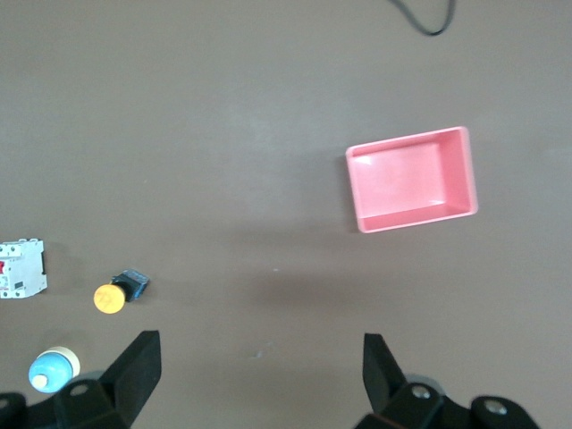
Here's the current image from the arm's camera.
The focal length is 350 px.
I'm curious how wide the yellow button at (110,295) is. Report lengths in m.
0.040 metres

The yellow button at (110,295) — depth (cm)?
44.3 centimetres

